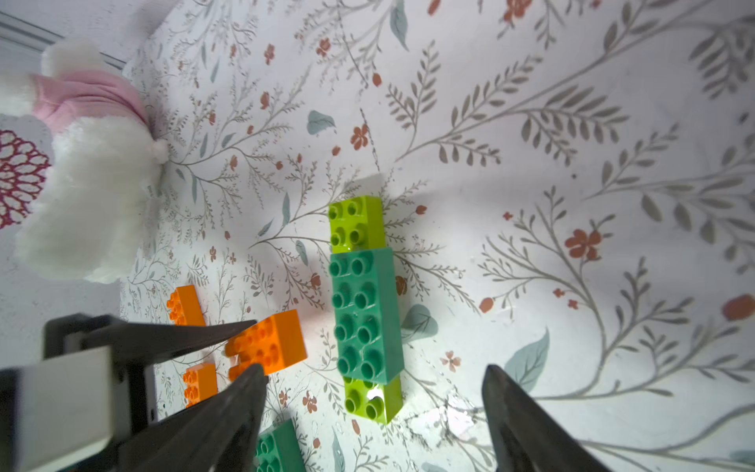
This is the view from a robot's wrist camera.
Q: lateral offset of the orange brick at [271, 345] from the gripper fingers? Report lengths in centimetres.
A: left by 6.7 cm
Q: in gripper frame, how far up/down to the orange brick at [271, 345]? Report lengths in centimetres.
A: down by 4.8 cm
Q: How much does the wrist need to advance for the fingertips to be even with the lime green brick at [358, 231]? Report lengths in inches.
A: 3.2 in
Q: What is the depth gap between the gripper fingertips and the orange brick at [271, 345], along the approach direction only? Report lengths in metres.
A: 0.057 m
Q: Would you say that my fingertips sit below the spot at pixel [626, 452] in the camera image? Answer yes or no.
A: no
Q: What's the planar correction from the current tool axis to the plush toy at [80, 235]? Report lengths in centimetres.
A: left by 33.3 cm, then down by 4.8 cm
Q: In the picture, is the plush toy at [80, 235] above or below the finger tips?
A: above
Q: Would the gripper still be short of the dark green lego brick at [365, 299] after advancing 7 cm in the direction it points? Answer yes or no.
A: no
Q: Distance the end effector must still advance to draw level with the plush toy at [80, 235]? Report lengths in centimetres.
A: 19.7 cm
